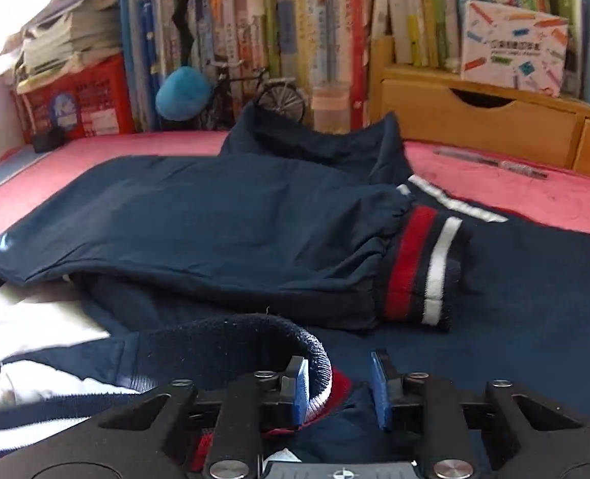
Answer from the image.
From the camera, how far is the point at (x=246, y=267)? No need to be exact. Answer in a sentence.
The distance from the camera to the point at (x=246, y=267) is 0.21 m.

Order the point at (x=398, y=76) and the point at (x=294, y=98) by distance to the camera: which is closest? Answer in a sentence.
Of the point at (x=294, y=98) and the point at (x=398, y=76), the one nearer the lens is the point at (x=398, y=76).

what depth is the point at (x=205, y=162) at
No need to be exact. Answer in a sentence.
From the lens, the point at (x=205, y=162) is about 0.34 m away.

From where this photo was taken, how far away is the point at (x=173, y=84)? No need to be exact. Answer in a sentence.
From the look of it, the point at (x=173, y=84) is 0.47 m from the camera.

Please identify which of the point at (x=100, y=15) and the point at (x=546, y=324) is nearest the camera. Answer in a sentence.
Of the point at (x=100, y=15) and the point at (x=546, y=324), the lower depth value goes to the point at (x=546, y=324).

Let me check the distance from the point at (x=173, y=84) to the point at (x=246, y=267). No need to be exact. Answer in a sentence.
The Euclidean distance from the point at (x=173, y=84) to the point at (x=246, y=267) measures 0.37 m.

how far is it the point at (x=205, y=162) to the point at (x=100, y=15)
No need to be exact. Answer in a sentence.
As the crow flies, the point at (x=205, y=162) to the point at (x=100, y=15) is 0.37 m.

